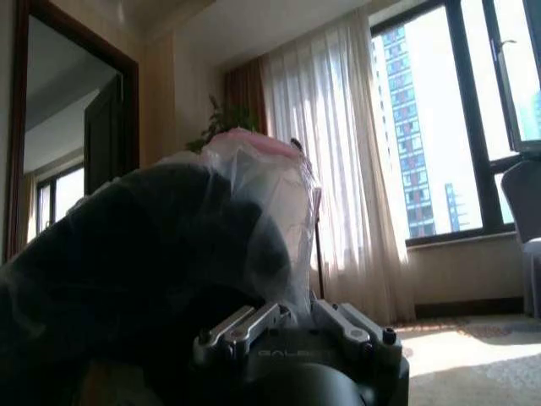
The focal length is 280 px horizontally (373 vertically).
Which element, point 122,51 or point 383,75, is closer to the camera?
point 122,51

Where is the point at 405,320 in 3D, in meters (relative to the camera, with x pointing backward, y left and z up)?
(-2.396, -1.160, -0.736)

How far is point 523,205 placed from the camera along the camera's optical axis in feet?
7.002

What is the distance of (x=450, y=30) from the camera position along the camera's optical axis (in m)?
2.697

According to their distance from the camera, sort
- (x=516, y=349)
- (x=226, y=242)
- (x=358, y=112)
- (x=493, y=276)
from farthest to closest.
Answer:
1. (x=358, y=112)
2. (x=493, y=276)
3. (x=516, y=349)
4. (x=226, y=242)

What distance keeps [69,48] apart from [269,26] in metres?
1.791

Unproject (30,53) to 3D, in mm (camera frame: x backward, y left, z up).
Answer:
(-2214, 1966, 946)

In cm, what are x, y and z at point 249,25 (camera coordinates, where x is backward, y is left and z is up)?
(-274.5, 23.4, 137.9)

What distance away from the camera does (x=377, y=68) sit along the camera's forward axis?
2.933 metres

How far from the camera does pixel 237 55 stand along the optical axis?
3121 millimetres

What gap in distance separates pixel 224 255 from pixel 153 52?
9.725ft

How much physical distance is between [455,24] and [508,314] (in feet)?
6.774

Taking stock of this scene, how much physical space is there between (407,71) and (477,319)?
6.101 ft

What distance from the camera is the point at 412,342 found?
183.9 cm

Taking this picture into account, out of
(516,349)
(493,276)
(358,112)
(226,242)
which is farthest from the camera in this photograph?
(358,112)

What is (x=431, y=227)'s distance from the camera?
8.528 feet

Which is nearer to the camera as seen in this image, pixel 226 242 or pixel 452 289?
pixel 226 242

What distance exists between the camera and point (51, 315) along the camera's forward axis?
168 mm

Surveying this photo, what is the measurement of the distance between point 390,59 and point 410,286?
1765mm

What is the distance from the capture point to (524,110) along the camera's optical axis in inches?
93.45

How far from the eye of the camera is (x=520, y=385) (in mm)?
1128

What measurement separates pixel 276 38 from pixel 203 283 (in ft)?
10.329
